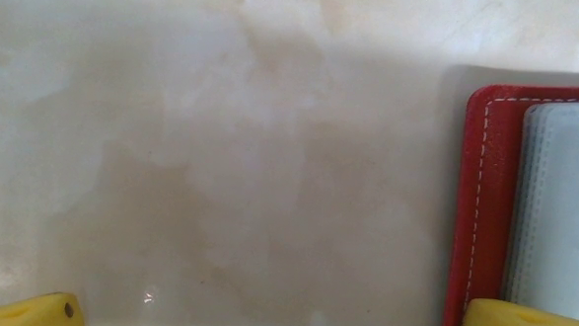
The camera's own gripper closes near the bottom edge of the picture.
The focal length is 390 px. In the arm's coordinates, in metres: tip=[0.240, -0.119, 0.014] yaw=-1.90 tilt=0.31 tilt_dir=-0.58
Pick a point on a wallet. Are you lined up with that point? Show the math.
Wallet: at (473, 230)
Where the gripper would land: (271, 306)
Error right in the image ≈ 0.048 m
Error up in the image ≈ 0.022 m
Image right, in the arm's axes = (cos(yaw), sin(yaw)) = (cos(-1.90), sin(-1.90)) = (-0.323, -0.946)
Image up, in the arm's axes = (-sin(yaw), cos(yaw)) = (0.946, -0.323)
Move = error right × image right + error up × image up = 0.048 × (-0.323, -0.946) + 0.022 × (0.946, -0.323) = (0.005, -0.053) m
New position = tip + move = (0.240, -0.119) + (0.005, -0.053) = (0.245, -0.172) m
Distance to move = √(0.005² + (-0.053)²) = 0.053 m
Lined up (within 0.02 m)? 0.053 ≥ 0.02, so no
